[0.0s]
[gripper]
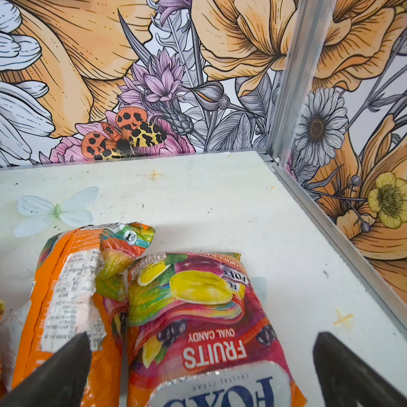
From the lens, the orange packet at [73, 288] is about 0.145 metres away.
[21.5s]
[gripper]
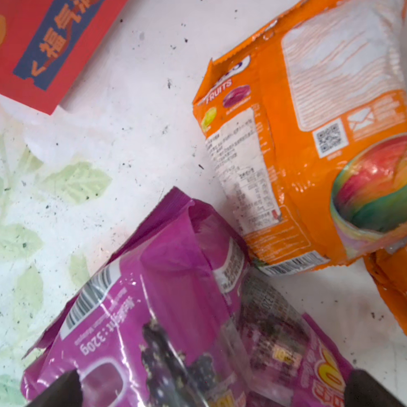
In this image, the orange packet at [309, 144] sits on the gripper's right.
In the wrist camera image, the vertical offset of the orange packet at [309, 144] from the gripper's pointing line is 0.063 metres up.
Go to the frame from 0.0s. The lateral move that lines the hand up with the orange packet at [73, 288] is 0.080 metres left.
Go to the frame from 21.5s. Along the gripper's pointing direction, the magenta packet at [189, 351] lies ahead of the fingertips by 0.019 metres.
